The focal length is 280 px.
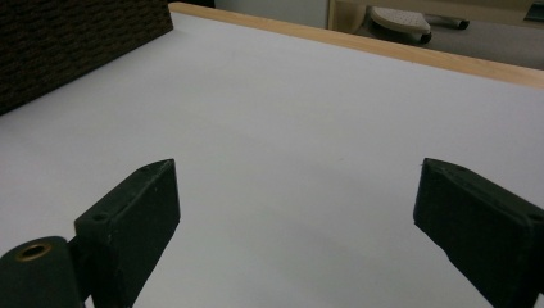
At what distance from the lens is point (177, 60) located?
1.435ft

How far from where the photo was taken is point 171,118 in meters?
0.334

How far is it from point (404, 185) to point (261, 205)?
0.128 metres

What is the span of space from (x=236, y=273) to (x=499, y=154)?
10.40 inches

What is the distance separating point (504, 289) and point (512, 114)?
323 millimetres

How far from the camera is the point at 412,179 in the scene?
9.82 inches

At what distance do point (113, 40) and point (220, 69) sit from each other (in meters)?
0.187

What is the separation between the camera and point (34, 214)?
0.248 meters

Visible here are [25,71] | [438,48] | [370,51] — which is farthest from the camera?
[438,48]

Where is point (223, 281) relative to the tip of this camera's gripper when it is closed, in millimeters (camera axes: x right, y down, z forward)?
(-43, 84, 85)

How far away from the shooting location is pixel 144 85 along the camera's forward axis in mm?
392

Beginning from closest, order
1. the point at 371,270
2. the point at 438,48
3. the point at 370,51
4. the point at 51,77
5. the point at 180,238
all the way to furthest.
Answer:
the point at 371,270
the point at 180,238
the point at 51,77
the point at 370,51
the point at 438,48

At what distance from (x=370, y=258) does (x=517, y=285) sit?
5.86 inches

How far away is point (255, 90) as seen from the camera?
0.365m

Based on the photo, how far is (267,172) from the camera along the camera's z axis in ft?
0.873

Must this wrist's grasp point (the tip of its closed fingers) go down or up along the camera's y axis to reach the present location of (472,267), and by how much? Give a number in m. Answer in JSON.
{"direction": "down", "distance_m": 0.024}

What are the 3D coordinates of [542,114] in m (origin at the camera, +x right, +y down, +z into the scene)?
(0.290, -0.042, 0.297)

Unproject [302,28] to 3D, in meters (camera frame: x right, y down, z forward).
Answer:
(0.059, -0.240, 0.535)

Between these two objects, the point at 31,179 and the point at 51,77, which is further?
the point at 51,77

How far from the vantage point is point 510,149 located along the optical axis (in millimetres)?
267

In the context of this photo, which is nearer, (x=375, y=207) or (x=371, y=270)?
(x=371, y=270)

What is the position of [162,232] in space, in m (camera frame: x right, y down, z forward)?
(-0.033, 0.024, 0.084)

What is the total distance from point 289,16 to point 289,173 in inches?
59.15

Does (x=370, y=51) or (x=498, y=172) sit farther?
(x=370, y=51)

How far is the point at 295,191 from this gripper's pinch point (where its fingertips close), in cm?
13.9

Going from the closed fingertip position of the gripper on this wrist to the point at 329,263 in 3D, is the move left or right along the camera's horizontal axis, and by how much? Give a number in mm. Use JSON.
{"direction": "right", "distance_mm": 33}

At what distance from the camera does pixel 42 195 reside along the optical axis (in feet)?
0.864
